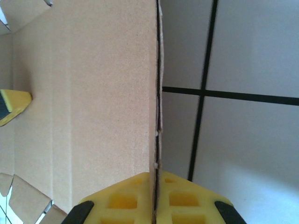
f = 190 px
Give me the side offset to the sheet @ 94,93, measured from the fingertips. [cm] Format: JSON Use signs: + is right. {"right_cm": -6.0}
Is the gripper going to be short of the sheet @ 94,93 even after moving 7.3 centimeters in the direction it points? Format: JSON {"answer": true}
